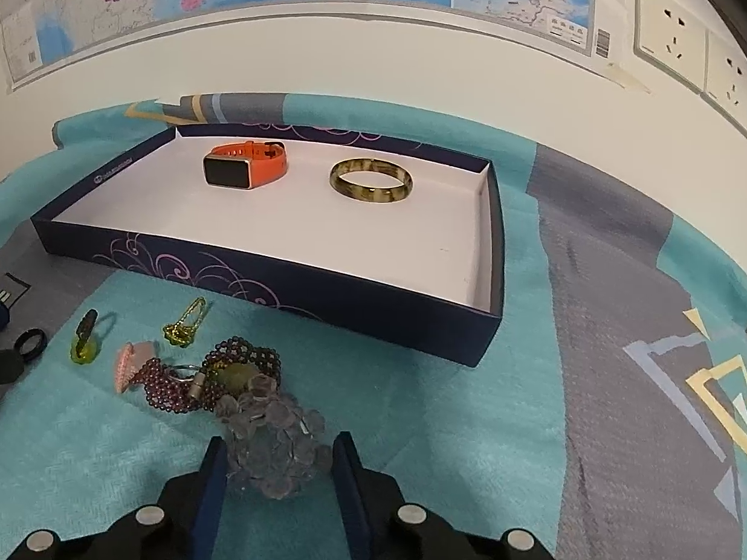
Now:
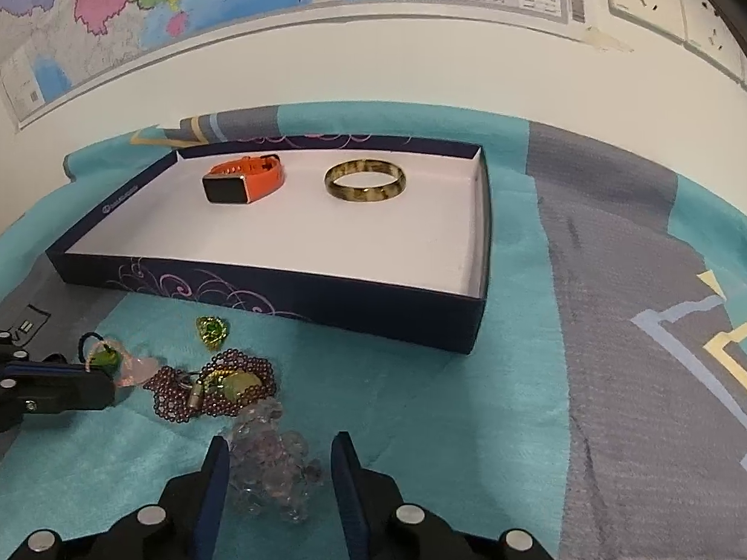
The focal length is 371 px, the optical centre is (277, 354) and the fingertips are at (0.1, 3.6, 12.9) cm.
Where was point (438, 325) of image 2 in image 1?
[449, 336]
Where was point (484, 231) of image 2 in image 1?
[493, 247]
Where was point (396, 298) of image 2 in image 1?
[409, 304]
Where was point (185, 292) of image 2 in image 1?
[182, 274]
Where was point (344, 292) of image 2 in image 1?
[355, 292]
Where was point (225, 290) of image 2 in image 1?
[228, 277]
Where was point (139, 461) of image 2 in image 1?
[128, 455]
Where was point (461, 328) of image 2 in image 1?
[471, 342]
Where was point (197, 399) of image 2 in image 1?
[198, 389]
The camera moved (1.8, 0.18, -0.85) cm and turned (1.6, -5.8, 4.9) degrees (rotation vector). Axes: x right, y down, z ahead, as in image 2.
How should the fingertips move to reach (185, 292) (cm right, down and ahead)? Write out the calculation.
In image 1: (182, 274)
Lens distortion: small
With the camera's turn undone = (182, 274) rotated by (-1.6, 5.8, -4.9) degrees = (216, 293)
Parallax in x = 216 - 185 = 31 px
Pixels from centre = 216 - 277 = -61 px
Depth = (focal length · move right - pixels from centre · move ahead) / parallax = (371 · 1.8 - (-61) · (-0.85)) / 31 = (667.8 - 51.85) / 31 = 615.95 / 31 = 19.9 cm
Right of the camera ≈ -5.1 cm
Down from the camera ≈ -3.5 cm
From the fingertips = (right, down, depth) - fingertips = (-5.1, -3.5, 19.9) - (0.1, 3.6, 12.9) = (-5.2, -7.1, 7.0) cm
If I closed now, would that point be between the fingertips? no
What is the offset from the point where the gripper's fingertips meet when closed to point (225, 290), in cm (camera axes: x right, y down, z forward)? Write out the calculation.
In image 1: (228, 277)
Lens distortion: small
With the camera's turn undone = (228, 277) rotated by (-1.6, 5.8, -4.9) degrees = (260, 291)
Parallax in x = 260 - 225 = 35 px
Pixels from centre = 260 - 277 = -17 px
Depth = (focal length · move right - pixels from centre · move ahead) / parallax = (371 · 1.8 - (-17) · (-0.85)) / 35 = (667.8 - 14.45) / 35 = 653.35 / 35 = 18.7 cm
Right of the camera = (x - centre x) · depth / focal length = (225 - 277) · 18.7 / 371 = -2.6 cm
Down from the camera = (y - centre y) · depth / focal length = (290 - 354) · 18.7 / 371 = -3.2 cm
From the fingertips = (right, down, depth) - fingertips = (-2.6, -3.2, 18.7) - (0.1, 3.6, 12.9) = (-2.7, -6.8, 5.8) cm
If I closed now, would that point be between the fingertips? no
